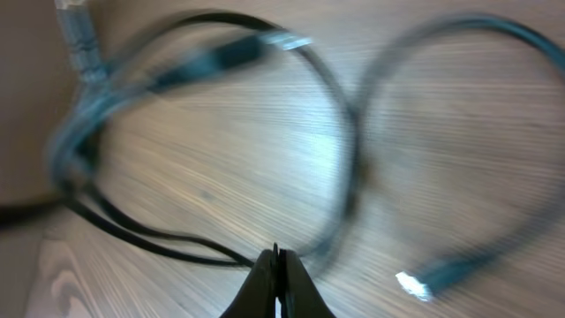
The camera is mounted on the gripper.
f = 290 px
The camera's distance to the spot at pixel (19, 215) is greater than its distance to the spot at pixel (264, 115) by 288 mm.
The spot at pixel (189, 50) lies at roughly 343 mm from the camera.
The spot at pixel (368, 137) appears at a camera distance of 189 mm.
